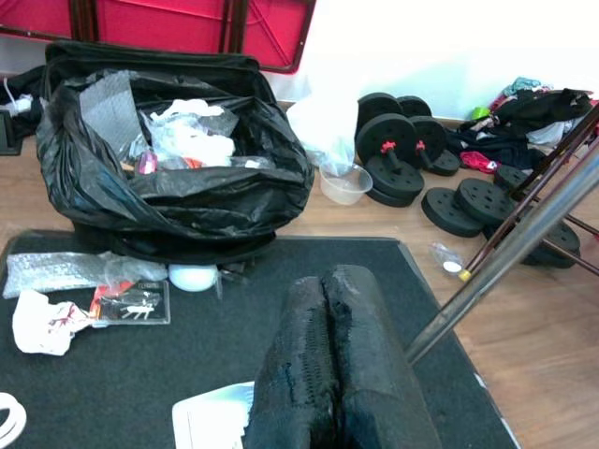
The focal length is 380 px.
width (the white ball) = 0.05 m
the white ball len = 0.09 m
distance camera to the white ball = 0.71 m
